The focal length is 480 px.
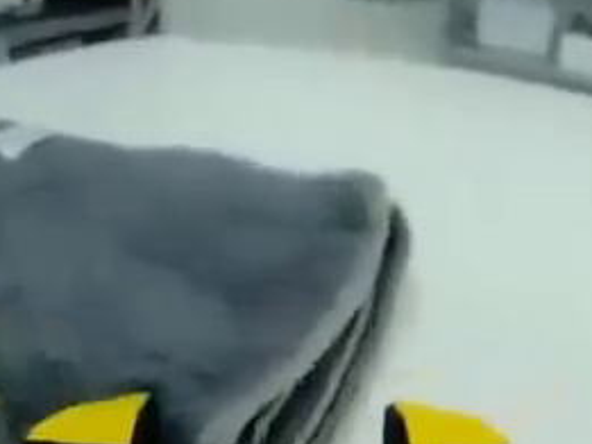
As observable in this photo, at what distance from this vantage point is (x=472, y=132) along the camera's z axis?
1.634 ft

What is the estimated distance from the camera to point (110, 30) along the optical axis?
97.01 inches

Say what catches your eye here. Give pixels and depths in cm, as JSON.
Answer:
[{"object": "towel", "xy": [103, 268], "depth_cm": 16.7}]

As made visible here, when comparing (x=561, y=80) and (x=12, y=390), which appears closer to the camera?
(x=12, y=390)

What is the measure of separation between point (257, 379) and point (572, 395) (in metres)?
0.137

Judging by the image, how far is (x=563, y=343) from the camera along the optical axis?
0.640 ft

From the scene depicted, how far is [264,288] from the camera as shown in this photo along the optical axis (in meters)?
0.167

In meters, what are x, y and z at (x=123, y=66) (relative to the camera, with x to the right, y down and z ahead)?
(-0.282, -0.254, 0.725)

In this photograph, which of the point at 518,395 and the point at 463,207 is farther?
the point at 463,207

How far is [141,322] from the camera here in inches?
5.54

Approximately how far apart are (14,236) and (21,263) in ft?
0.082

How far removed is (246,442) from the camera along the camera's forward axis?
3.99 inches

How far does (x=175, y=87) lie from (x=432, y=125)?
324 mm

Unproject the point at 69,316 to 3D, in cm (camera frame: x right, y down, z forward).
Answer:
(-7.2, 3.1, 14.1)

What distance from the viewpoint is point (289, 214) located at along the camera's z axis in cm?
22.0

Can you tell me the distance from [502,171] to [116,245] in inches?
13.17

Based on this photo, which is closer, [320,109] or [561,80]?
[320,109]

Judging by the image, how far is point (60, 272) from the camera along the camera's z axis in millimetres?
162
